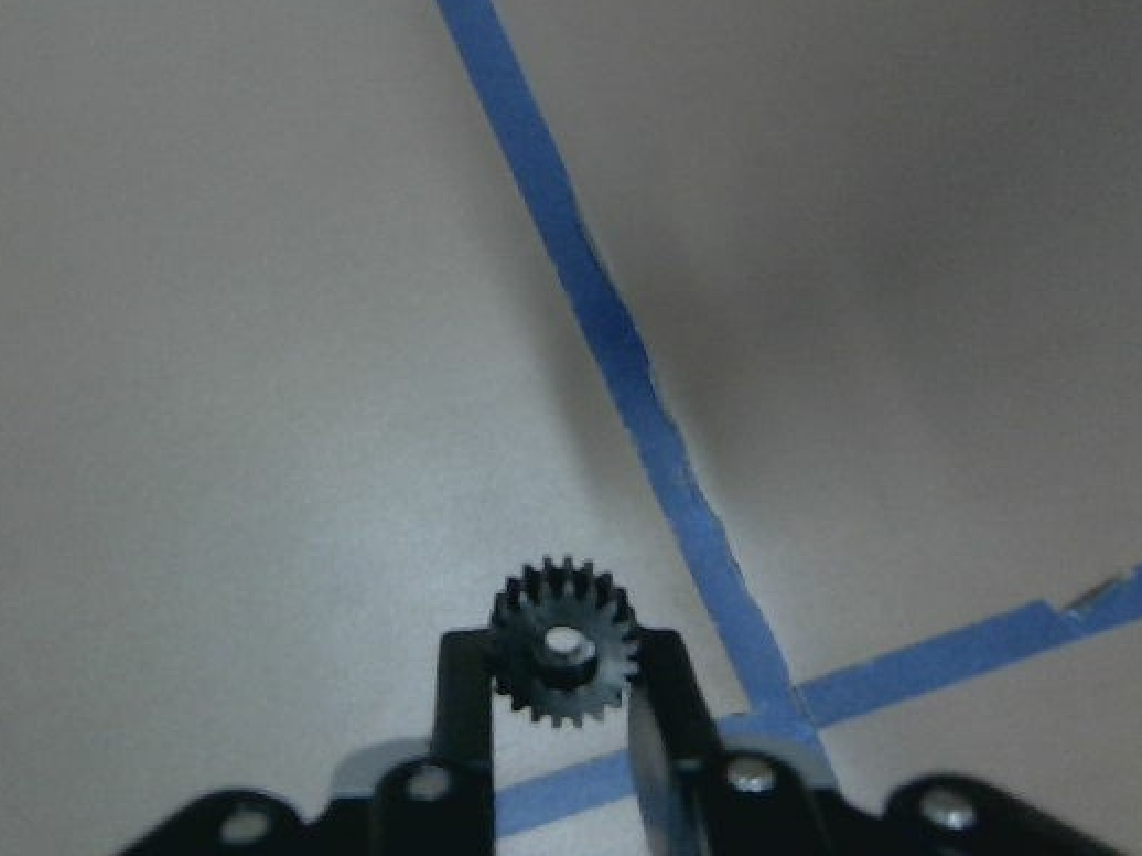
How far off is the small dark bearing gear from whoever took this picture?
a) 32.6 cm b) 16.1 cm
b)
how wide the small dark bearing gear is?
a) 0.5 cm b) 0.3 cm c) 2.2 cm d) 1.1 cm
c)
